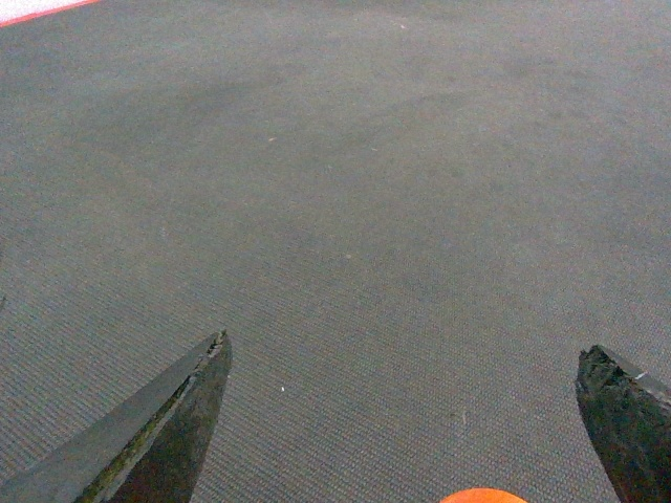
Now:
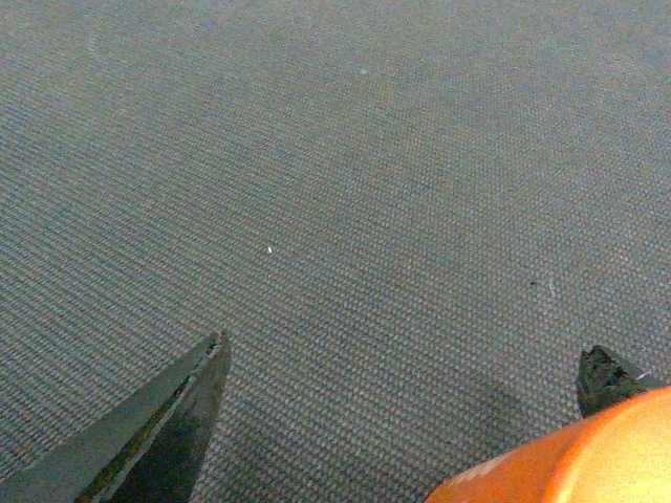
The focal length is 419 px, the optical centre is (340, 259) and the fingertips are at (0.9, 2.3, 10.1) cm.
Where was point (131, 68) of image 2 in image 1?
[190, 250]
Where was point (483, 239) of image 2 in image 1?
[422, 383]
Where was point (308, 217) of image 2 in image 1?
[308, 365]
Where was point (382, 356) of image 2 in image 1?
[353, 464]
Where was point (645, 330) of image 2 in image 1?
[521, 448]
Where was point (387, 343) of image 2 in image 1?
[356, 455]
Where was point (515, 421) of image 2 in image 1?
out of view
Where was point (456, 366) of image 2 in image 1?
[399, 471]
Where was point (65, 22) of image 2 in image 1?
[146, 213]
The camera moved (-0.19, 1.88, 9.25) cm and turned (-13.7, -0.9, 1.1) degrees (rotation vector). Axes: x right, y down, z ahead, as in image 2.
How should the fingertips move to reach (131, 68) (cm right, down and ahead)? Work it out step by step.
Same point in image 1: (190, 250)
Lens distortion: small
Corrected for the turn = (190, 250) rotated by (13.7, 0.9, -1.1) degrees = (191, 151)
Shift in y = 151 - 68 = 83 px
Pixels from centre = 151 - 259 = -108 px
Depth = (focal length * move down - pixels from centre * move ahead) / shift = (419 * 1.88 - (-108) * 9.25) / 83 = (787.72 - (-999)) / 83 = 1786.72 / 83 = 21.5 cm
Right of the camera ≈ -10.8 cm
Down from the camera ≈ -10.0 cm
From the fingertips = (right, down, depth) - fingertips = (-10.8, -10.0, 21.5) - (0.9, 2.3, 10.1) = (-11.7, -12.3, 11.4) cm
Between the fingers? no
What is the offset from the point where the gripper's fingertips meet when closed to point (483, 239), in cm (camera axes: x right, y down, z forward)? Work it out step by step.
Same point in image 1: (422, 383)
Lens distortion: small
Corrected for the turn = (422, 383) rotated by (13.7, 0.9, -1.1) degrees = (427, 278)
Shift in x = 427 - 483 = -56 px
Pixels from centre = 427 - 340 = 87 px
Depth = (focal length * move right - pixels from centre * move ahead) / shift = (419 * (-0.19) - 87 * 9.25) / (-56) = (-79.61 - 804.75) / (-56) = -884.36 / (-56) = 15.8 cm
Right of the camera = (x - centre x) * depth / focal length = (483 - 340) * 15.8 / 419 = 5.4 cm
Down from the camera = (y - centre y) * depth / focal length = (239 - 259) * 15.8 / 419 = -0.8 cm
From the fingertips = (right, down, depth) - fingertips = (5.4, -0.8, 15.8) - (0.9, 2.3, 10.1) = (4.5, -3.1, 5.7) cm
Between the fingers? no
